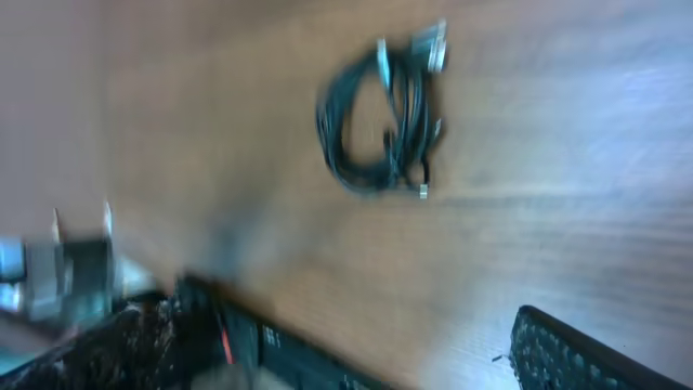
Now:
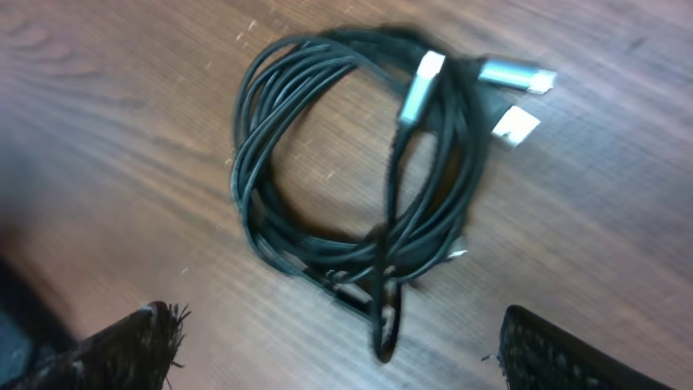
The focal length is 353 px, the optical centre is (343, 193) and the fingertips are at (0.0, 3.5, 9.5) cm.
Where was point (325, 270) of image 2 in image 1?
[382, 175]
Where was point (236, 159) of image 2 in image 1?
[322, 147]
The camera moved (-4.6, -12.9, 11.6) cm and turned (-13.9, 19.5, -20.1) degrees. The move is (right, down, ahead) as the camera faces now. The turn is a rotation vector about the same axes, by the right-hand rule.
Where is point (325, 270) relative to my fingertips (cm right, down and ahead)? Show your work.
Match in image 1: (382, 175)
Lens distortion: small
Without the rotation = (382, 175) rotated by (13.9, -19.5, 20.1) degrees = (281, 80)
Disparity in y = 80 - 270 = -190 px
Pixels from centre = 80 - 193 = -113 px
Depth = (focal length * move down - pixels from centre * move ahead) / disparity = (353 * (-12.9) - (-113) * 11.6) / (-190) = (-4553.7 - (-1310.8)) / (-190) = -3242.9 / (-190) = 17.1 cm
Right of the camera = (x - centre x) * depth / focal length = (325 - 343) * 17.1 / 353 = -0.9 cm
Down from the camera = (y - centre y) * depth / focal length = (270 - 193) * 17.1 / 353 = 3.7 cm
Offset = (right, down, depth) - fingertips = (-0.9, 3.7, 17.1) - (0.0, 3.5, 9.5) = (-0.9, 0.2, 7.6) cm
Between the fingers? no
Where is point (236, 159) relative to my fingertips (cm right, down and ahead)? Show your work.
Match in image 1: (322, 147)
Lens distortion: small
Without the rotation = (322, 147) rotated by (13.9, -19.5, 20.1) degrees = (227, 21)
Disparity in y = 21 - 159 = -138 px
Pixels from centre = 21 - 193 = -172 px
Depth = (focal length * move down - pixels from centre * move ahead) / disparity = (353 * (-12.9) - (-172) * 11.6) / (-138) = (-4553.7 - (-1995.2)) / (-138) = -2558.5 / (-138) = 18.5 cm
Right of the camera = (x - centre x) * depth / focal length = (236 - 343) * 18.5 / 353 = -5.6 cm
Down from the camera = (y - centre y) * depth / focal length = (159 - 193) * 18.5 / 353 = -1.8 cm
Offset = (right, down, depth) - fingertips = (-5.6, -1.8, 18.5) - (0.0, 3.5, 9.5) = (-5.6, -5.3, 9.0) cm
Between the fingers? no
